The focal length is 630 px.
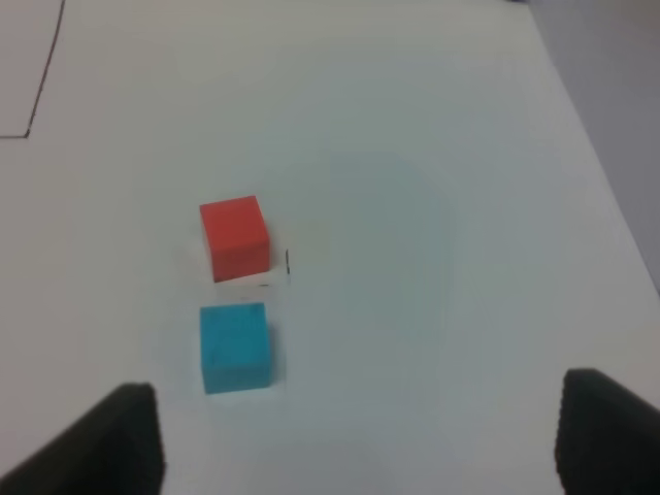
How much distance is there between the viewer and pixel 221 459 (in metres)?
0.369

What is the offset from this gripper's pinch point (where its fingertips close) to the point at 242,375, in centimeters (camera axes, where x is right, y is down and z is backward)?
(-5.7, 4.7, -26.0)

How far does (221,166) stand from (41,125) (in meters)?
0.149

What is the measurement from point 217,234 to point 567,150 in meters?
0.331

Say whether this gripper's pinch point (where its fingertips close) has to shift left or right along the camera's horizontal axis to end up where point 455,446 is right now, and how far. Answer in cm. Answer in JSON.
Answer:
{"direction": "right", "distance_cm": 7.3}

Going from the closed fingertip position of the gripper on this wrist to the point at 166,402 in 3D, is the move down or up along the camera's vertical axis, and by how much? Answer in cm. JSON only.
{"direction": "down", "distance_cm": 6.4}

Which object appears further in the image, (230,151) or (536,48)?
(536,48)

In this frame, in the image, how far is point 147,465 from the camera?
0.112 m

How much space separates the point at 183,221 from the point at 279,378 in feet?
0.481

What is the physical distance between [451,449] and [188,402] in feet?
0.537

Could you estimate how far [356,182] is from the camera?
20.21 inches

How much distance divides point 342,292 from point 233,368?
10.8 centimetres

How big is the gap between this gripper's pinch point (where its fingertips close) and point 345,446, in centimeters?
27.6

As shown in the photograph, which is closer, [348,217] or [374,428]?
[374,428]

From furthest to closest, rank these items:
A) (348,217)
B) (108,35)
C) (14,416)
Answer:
(108,35) > (348,217) > (14,416)

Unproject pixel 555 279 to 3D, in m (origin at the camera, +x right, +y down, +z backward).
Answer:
(0.167, 0.024, -0.474)

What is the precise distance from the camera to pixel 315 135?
1.776ft

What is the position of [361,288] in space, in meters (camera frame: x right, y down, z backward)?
(0.021, 0.029, -0.451)

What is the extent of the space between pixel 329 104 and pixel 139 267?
232mm

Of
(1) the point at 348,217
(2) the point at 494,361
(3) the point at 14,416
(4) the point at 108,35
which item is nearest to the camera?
(3) the point at 14,416

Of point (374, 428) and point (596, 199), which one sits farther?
point (596, 199)

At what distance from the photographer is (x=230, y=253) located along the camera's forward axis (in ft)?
1.374

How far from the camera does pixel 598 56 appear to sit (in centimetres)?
57.5

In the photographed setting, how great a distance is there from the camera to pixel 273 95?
22.33 inches

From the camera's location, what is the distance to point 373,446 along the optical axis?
0.383 m

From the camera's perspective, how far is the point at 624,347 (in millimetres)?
445

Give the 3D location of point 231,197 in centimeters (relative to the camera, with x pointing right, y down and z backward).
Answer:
(-7.9, -4.0, -48.9)
